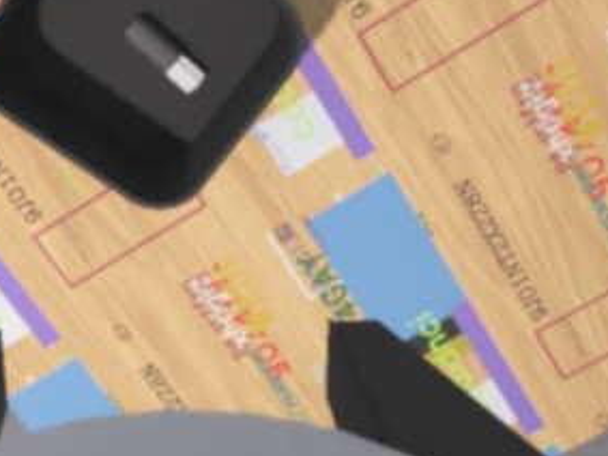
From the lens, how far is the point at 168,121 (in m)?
0.401

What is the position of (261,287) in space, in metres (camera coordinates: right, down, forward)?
(-0.024, 0.031, 0.448)

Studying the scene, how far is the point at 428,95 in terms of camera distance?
0.421 metres

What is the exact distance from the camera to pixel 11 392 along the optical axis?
0.451 m

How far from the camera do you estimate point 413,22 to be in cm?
40.5

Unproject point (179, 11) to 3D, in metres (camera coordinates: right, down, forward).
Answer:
(-0.059, -0.103, 0.381)

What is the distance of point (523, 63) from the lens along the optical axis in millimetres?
422

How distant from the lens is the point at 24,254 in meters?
0.420

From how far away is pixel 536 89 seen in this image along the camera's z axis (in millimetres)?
428

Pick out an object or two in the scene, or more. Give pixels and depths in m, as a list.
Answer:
- bin (110, 84): 0.390 m
- plug (162, 52): 0.375 m

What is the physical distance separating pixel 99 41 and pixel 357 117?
0.440 ft

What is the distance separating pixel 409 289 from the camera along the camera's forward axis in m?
0.462
